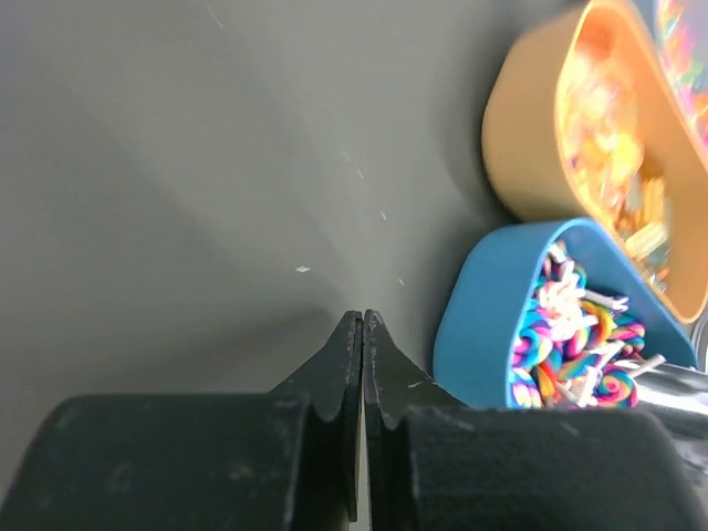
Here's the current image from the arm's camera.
From where the camera sits, does pixel (x=34, y=66) lie nearer than pixel (x=538, y=243)? Write 1 for yes and 0 for no. Answer: 1
Need depth of pixel (x=659, y=267) from the camera. Answer: Roughly 275 mm.
Which is closer to where the photo was taken from, pixel (x=666, y=233) or pixel (x=381, y=44)? Answer: Pixel (x=381, y=44), by the look of it.
So how far is pixel (x=659, y=267) from pixel (x=444, y=184)? Answer: 184 mm
I'd like the distance from the camera to pixel (x=444, y=184). Answer: Pixel (x=444, y=184) sits about 185 mm away.
Quick one: depth of pixel (x=408, y=106)? Answer: That's 172 mm.
Estimate the distance that separates pixel (x=381, y=44) and pixel (x=666, y=233). Answer: Around 234 mm.
